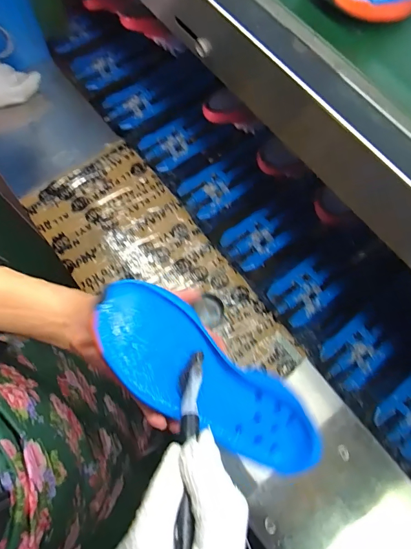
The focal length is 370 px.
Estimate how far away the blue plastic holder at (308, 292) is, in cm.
71.1
